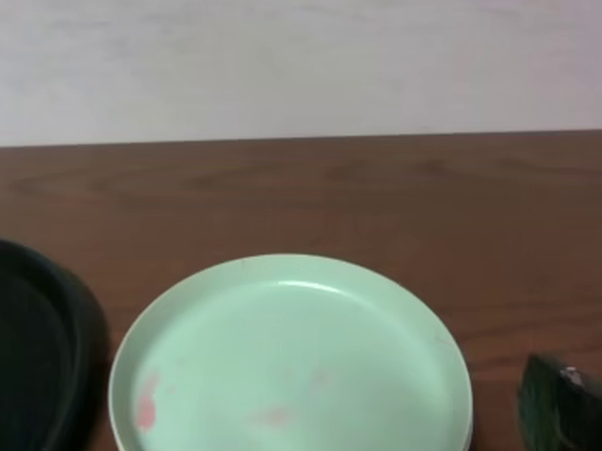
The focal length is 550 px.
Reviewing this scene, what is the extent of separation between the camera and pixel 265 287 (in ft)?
1.18

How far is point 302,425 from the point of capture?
0.28 meters

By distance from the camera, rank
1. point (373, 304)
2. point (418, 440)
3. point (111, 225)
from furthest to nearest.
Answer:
point (111, 225) → point (373, 304) → point (418, 440)

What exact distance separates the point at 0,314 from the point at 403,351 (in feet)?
0.89

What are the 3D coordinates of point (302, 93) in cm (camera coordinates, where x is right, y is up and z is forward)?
(0.0, 14.4, 59.4)

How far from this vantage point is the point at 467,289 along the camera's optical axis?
0.39m

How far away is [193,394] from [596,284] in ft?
0.93

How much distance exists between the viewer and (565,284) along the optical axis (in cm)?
39.7

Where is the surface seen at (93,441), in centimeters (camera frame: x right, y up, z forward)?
(-11.2, -11.7, 28.4)

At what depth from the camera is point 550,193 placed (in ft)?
1.66

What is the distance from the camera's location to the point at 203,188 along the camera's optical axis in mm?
528

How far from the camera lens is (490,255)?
1.402 ft

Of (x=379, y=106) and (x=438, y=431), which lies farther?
(x=379, y=106)

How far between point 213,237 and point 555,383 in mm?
381

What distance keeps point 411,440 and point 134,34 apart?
476 millimetres

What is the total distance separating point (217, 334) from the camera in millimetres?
333

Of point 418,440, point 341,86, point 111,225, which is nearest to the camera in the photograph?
point 418,440

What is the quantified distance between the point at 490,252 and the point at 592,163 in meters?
0.20

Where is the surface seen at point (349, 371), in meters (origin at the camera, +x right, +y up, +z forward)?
(0.026, -0.082, 0.314)

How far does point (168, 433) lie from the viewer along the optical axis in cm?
27.7

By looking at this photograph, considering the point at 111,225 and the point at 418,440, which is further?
the point at 111,225

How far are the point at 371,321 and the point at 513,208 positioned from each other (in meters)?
0.21

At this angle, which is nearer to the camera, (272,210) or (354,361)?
(354,361)
